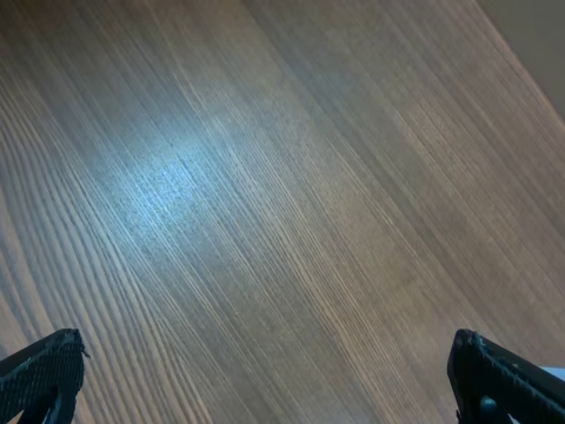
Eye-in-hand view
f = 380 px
Given the spot at x=485, y=388 and the spot at x=44, y=312, return the one closer to the camera. Answer: the spot at x=485, y=388
Given the spot at x=11, y=332 and the spot at x=140, y=27, return the one closer to the camera. Answer: the spot at x=11, y=332
At what distance from the camera does the spot at x=238, y=315 appear? Report lengths in mm. Answer: approximately 326 millimetres
How far is the spot at x=212, y=124 from where the picture was taken? Report lengths in mm. Answer: approximately 364 millimetres
What's the distance between the spot at x=140, y=27 and the spot at x=4, y=125? Report lengths in mm. Answer: approximately 157 millimetres
How far away from the viewer does the spot at x=4, y=125 sit? Report lengths in mm. Answer: approximately 322 millimetres
